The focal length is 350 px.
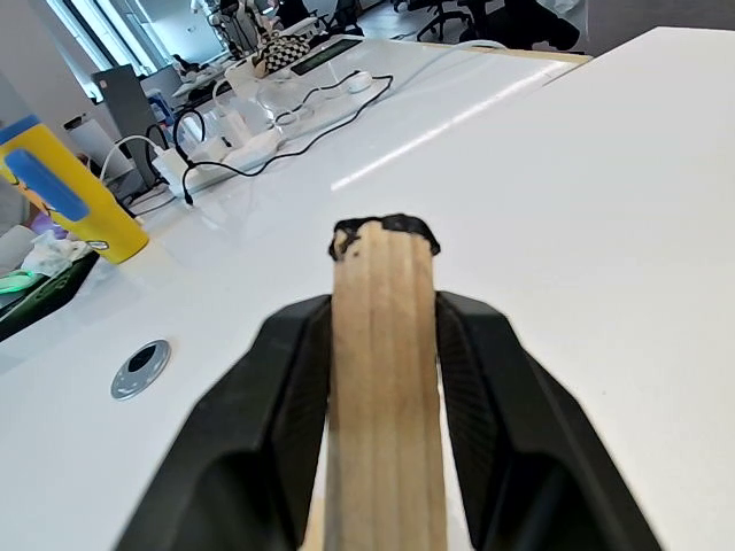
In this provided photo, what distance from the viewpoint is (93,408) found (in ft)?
0.98

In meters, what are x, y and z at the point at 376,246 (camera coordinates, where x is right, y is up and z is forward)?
(0.000, 0.012, 0.094)

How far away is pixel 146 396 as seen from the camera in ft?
0.92

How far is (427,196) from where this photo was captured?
0.32 meters

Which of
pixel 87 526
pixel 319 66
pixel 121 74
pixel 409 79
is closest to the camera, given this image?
pixel 87 526

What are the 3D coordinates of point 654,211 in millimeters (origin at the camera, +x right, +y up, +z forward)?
(170, 48, 212)

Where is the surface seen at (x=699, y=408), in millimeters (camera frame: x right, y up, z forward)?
(129, -47, 137)

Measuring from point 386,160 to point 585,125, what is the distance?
0.21m

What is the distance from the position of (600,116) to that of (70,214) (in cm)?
62.0

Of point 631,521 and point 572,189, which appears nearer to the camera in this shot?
point 631,521

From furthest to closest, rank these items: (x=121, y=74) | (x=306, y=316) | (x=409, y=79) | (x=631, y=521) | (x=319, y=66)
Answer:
(x=319, y=66) > (x=121, y=74) > (x=409, y=79) > (x=306, y=316) > (x=631, y=521)

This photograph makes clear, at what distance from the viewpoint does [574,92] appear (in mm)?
350

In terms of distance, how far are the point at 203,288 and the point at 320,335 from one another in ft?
1.10

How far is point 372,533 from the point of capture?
7.8cm

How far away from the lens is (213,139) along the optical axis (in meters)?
0.64

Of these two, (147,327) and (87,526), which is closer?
(87,526)

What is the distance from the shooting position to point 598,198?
23.8 cm

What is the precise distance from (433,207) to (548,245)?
110 mm

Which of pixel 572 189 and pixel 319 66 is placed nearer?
pixel 572 189

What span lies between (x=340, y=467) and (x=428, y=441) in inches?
0.86

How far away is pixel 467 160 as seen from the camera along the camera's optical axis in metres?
0.34

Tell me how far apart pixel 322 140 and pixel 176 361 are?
1.411 feet

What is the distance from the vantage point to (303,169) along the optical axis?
1.705ft
